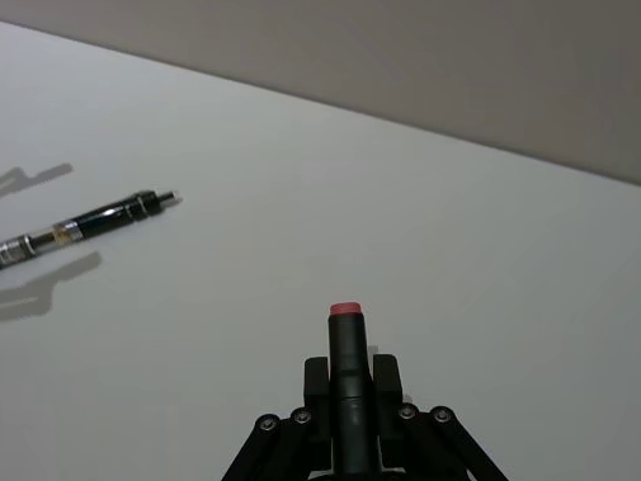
What distance separates the point at x=169, y=301 from the camera? Round it. Answer: Maybe 25 cm.
Where along the depth axis is the point at x=277, y=90, counting from the camera? Round it. Answer: Maybe 36 cm.
Find out if the point at x=10, y=92 is farther than 20 cm from the camera
Answer yes or no. Answer: Yes
